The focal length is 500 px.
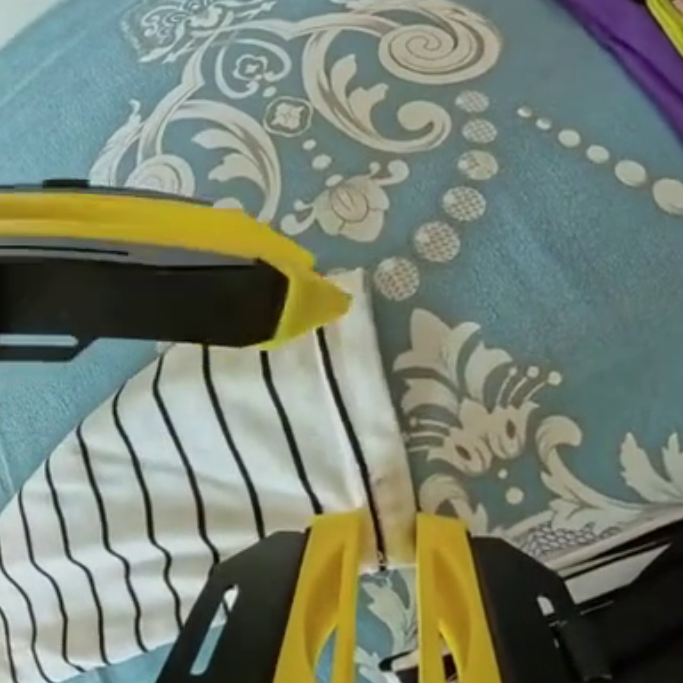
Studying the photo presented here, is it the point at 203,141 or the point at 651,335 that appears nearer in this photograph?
the point at 651,335

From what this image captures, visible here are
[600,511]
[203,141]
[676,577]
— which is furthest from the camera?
[203,141]

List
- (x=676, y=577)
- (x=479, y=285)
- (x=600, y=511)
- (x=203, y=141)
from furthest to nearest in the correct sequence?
1. (x=203, y=141)
2. (x=479, y=285)
3. (x=600, y=511)
4. (x=676, y=577)

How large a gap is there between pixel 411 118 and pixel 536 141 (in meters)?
0.058

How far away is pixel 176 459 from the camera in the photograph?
8.09 inches

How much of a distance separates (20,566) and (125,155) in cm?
23.1

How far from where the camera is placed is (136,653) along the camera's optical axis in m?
0.187

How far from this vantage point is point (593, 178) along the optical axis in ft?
0.689

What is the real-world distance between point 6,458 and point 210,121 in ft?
0.691

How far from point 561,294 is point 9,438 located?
0.284 m

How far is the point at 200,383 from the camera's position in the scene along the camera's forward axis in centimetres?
20.9

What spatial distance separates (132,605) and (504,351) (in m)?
0.195

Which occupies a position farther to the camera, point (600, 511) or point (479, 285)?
point (479, 285)

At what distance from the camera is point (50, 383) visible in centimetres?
24.8

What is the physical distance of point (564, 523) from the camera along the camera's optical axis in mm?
161

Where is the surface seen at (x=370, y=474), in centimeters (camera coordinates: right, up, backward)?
(1.1, -4.8, -18.0)

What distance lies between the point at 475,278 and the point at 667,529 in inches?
4.86

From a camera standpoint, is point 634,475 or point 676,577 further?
point 634,475

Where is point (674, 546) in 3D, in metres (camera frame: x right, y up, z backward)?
(0.106, -0.057, -0.126)

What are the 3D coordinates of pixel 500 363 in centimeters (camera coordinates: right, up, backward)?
(6.1, -0.6, -19.0)

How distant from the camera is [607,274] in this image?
0.193 meters

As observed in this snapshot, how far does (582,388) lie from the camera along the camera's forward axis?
0.588 ft

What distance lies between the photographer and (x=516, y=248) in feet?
0.674
